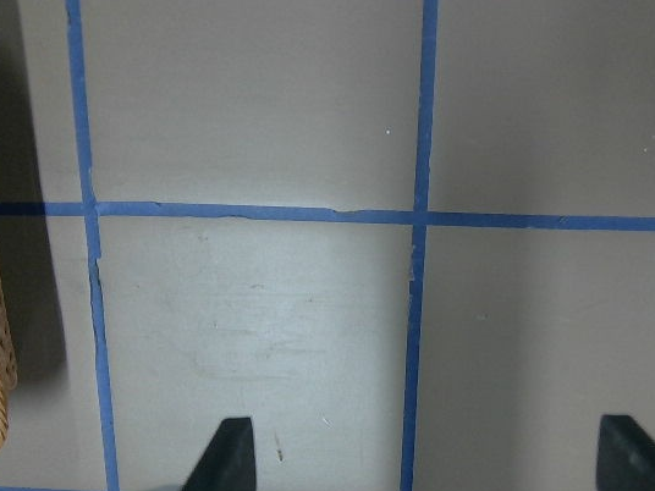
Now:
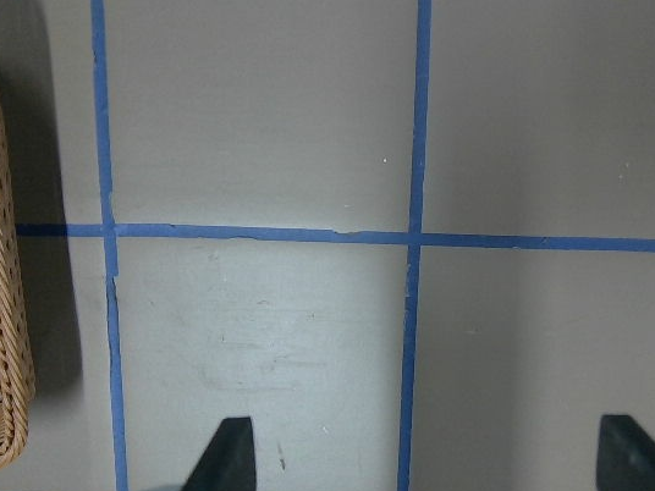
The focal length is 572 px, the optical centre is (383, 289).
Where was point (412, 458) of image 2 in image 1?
[416, 450]
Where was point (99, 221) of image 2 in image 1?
[79, 199]
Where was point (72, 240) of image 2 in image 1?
[51, 219]
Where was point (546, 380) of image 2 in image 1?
[560, 369]
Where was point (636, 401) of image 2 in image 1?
[653, 391]
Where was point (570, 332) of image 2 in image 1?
[585, 318]
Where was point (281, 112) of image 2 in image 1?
[274, 79]
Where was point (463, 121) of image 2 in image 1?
[474, 88]
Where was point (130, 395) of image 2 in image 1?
[117, 383]
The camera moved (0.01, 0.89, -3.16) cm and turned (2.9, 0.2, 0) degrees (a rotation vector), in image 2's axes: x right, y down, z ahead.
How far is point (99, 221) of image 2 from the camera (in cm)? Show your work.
Match in image 1: (79, 199)
Lens distortion: small
Without the rotation = (79, 199) rotated by (-2.9, -0.2, 0) degrees = (78, 228)
Disparity in x = 78 - 99 = -21 px
Pixels from centre = 78 - 383 = -305 px
Depth = (focal length * move right - pixels from centre * move ahead) / disparity = (572 * 0.01 - (-305) * (-3.16)) / (-21) = (5.72 - 963.8) / (-21) = -958.08 / (-21) = 45.6 cm
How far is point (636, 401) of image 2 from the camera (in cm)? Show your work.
Match in image 1: (653, 391)
Lens distortion: small
Without the rotation = (653, 391) rotated by (-2.9, -0.2, 0) degrees = (653, 421)
Disparity in y = 421 - 401 = 20 px
Pixels from centre = 421 - 289 = 132 px
Depth = (focal length * move down - pixels from centre * move ahead) / disparity = (572 * 0.89 - 132 * (-3.16)) / 20 = (509.08 - (-417.12)) / 20 = 926.2 / 20 = 46.3 cm
